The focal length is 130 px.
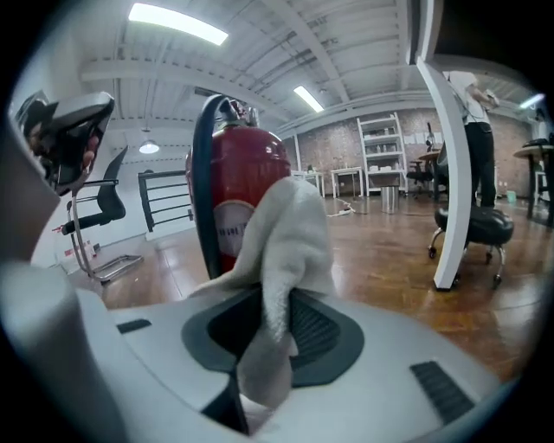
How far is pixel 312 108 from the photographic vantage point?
11.207ft

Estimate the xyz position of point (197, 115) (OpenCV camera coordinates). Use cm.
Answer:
(-234.1, -306.1, 287.3)

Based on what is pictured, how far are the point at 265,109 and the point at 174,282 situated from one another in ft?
13.408

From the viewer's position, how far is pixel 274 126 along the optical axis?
4.254 m

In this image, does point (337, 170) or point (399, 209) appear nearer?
point (399, 209)

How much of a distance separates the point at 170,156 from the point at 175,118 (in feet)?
10.341

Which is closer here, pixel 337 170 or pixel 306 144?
pixel 337 170

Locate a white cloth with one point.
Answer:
[280, 234]

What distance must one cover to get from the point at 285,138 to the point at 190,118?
10.923ft

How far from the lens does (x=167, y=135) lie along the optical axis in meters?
3.281

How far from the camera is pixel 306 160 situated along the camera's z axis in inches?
168.50

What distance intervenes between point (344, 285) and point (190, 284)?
2.251ft

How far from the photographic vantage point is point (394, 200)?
1287 millimetres

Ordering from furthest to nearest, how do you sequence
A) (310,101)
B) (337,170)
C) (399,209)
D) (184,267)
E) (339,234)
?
(337,170)
(310,101)
(399,209)
(339,234)
(184,267)

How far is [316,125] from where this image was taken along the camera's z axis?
369.4 cm

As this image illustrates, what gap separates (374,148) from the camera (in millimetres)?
2898

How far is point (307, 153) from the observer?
4199 millimetres

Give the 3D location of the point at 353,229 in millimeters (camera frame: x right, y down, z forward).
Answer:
(577, 77, 910)
